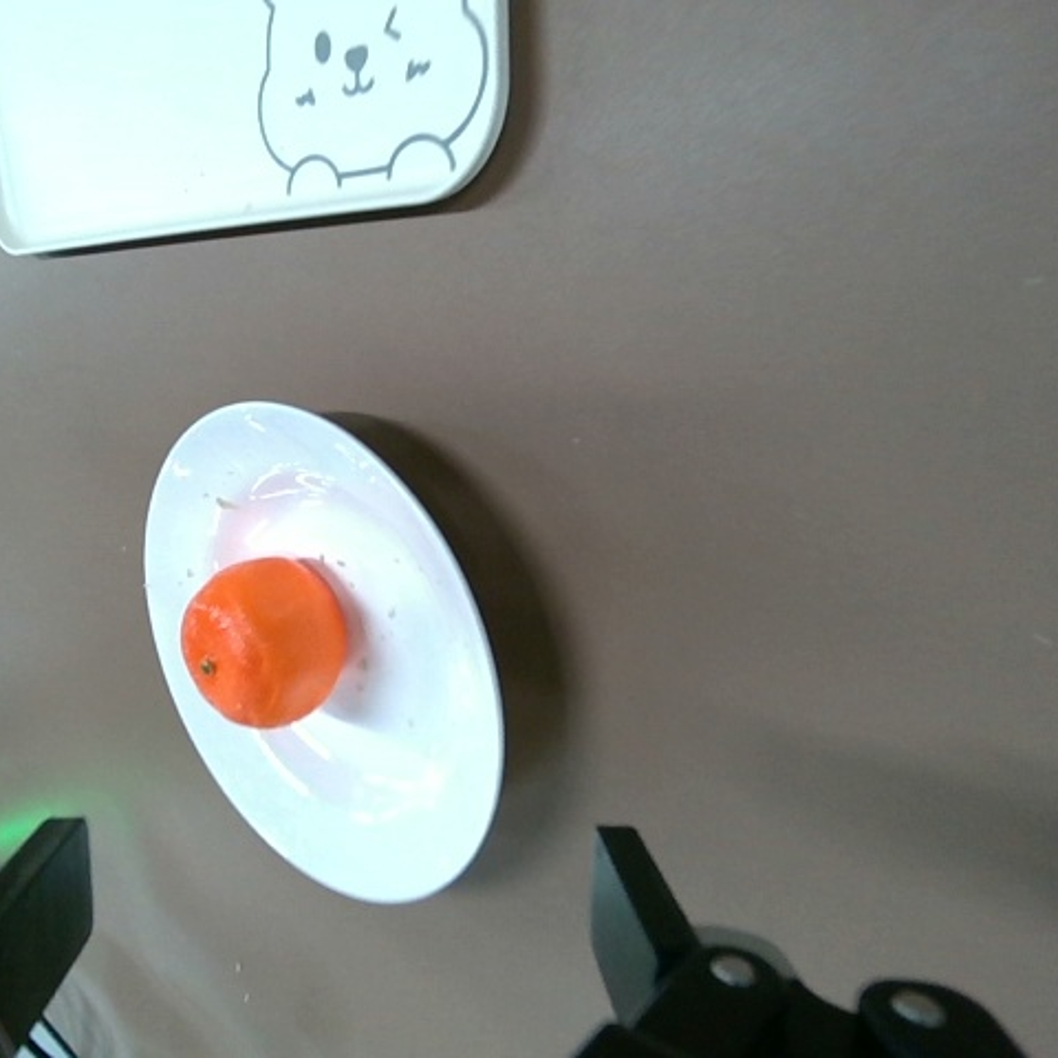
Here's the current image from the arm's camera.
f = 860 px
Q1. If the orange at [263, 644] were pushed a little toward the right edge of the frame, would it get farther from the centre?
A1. no

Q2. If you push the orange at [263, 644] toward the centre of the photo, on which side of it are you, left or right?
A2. left

